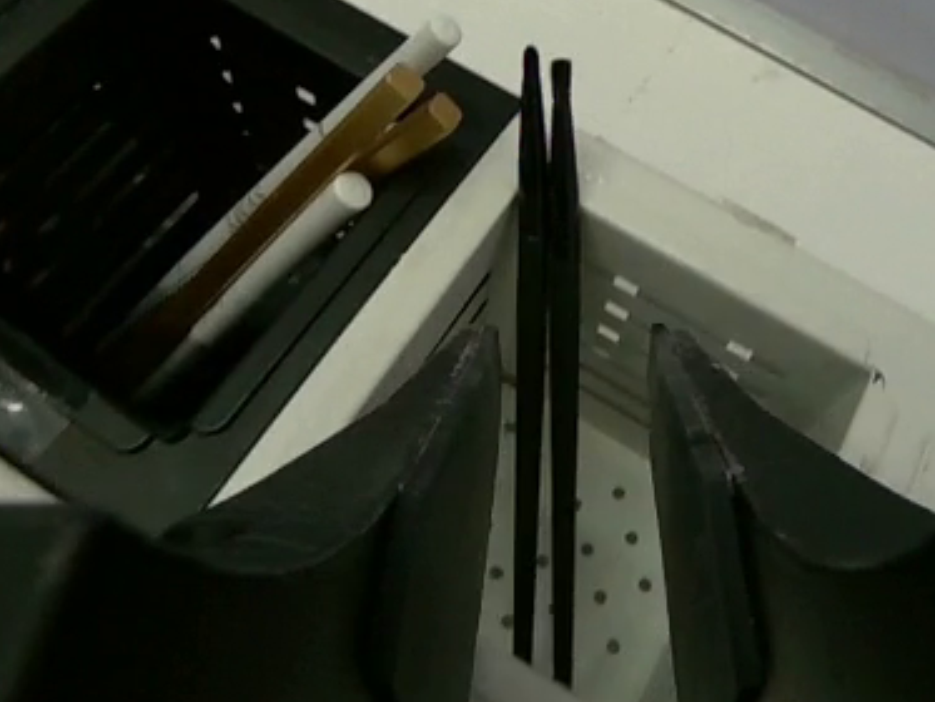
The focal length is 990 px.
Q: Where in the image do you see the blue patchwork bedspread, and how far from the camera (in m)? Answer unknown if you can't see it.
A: unknown
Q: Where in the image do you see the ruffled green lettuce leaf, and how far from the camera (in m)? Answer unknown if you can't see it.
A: unknown
